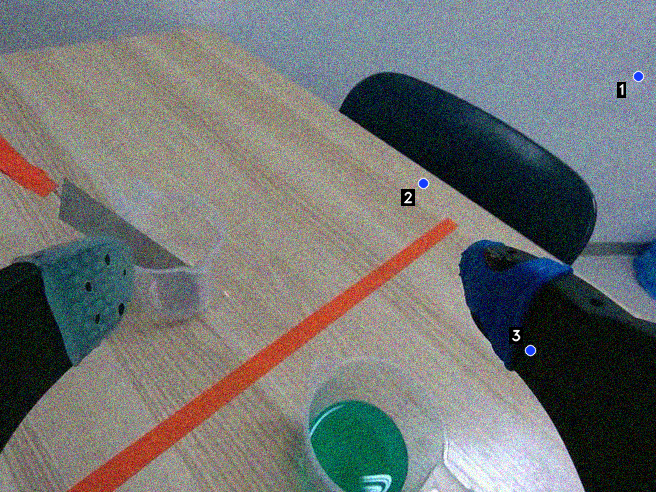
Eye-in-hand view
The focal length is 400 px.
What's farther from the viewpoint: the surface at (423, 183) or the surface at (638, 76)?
surface at (638, 76)
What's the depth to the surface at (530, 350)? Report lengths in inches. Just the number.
3.5
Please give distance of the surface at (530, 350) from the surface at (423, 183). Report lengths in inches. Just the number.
20.5
